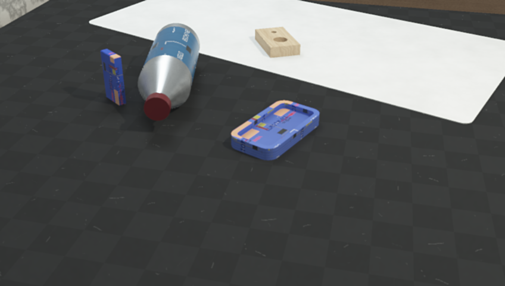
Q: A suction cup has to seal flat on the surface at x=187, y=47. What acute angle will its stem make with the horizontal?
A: 44°
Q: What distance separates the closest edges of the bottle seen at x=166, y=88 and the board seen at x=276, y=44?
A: 10.8cm
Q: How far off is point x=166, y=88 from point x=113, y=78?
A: 8.9cm
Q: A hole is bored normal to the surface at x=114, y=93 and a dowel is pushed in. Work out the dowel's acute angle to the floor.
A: 0°
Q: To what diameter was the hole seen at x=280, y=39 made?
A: 2.2cm
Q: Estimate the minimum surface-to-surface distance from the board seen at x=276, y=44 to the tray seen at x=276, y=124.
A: 17.1cm
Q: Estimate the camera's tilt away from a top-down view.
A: 59°
